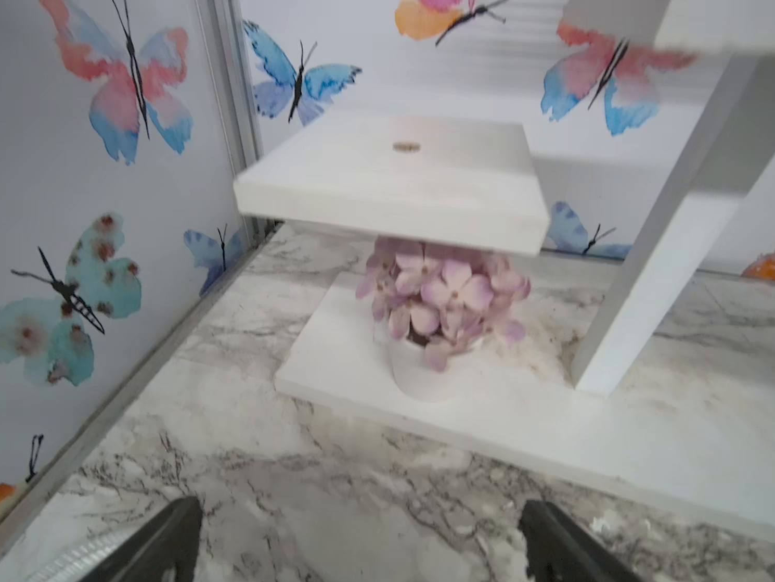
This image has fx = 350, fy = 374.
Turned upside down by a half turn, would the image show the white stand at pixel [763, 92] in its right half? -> no
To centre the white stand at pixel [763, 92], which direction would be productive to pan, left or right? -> right
